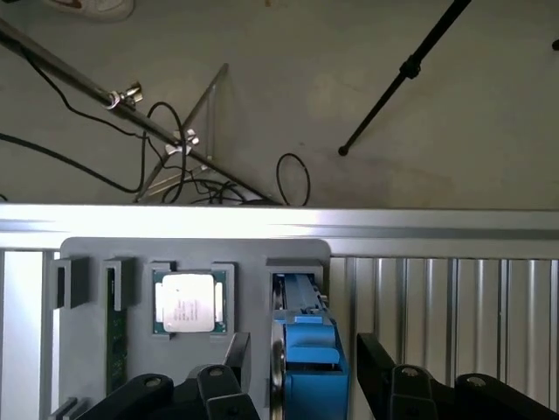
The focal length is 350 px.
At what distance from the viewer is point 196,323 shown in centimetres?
24.9

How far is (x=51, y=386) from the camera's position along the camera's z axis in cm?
27.0

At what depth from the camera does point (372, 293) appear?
0.268 m

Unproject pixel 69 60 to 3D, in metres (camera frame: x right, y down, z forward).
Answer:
(-0.694, -0.507, 1.125)

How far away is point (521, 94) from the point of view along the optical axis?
110.5 cm

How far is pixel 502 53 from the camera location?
1.114 m

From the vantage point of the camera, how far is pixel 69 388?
0.261 metres

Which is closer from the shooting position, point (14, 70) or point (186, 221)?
point (186, 221)

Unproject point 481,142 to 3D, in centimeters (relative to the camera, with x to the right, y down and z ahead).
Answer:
(65.5, -23.2, 110.1)

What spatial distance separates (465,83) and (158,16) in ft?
3.384

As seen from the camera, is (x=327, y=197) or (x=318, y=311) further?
(x=327, y=197)

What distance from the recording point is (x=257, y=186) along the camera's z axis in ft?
3.600

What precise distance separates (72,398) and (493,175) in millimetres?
1221

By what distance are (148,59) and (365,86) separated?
714 millimetres

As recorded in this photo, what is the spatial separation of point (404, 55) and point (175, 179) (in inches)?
32.78

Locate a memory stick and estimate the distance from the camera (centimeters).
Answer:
[116, 349], 24.9 centimeters

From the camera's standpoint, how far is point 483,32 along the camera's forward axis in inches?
44.04

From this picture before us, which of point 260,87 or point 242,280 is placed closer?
point 242,280

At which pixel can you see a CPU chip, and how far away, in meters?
[185,301], 0.249 meters
